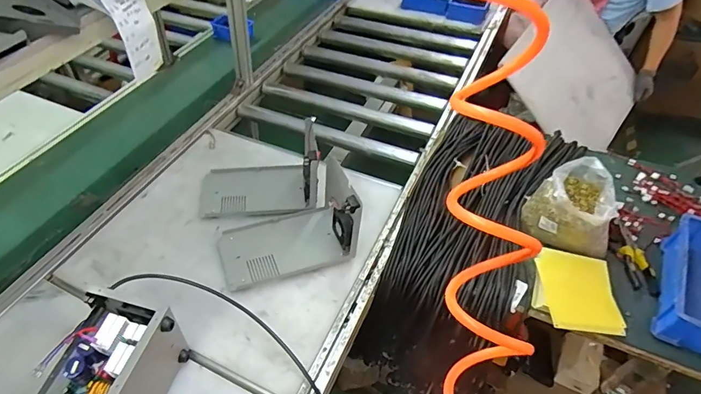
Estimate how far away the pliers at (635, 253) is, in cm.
91.3
